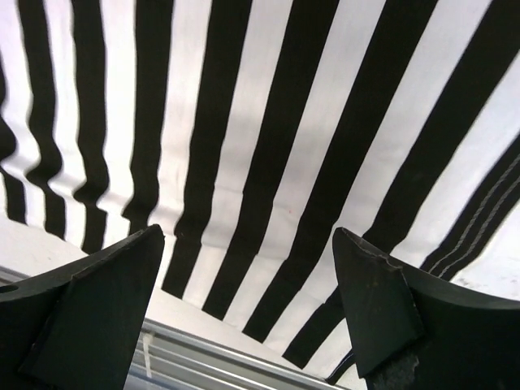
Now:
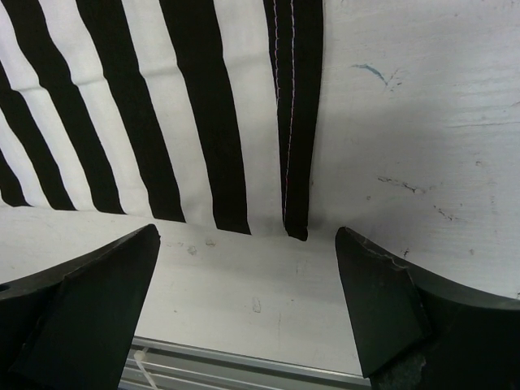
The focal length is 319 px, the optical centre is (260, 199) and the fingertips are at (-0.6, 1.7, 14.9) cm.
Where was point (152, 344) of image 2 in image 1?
[158, 330]
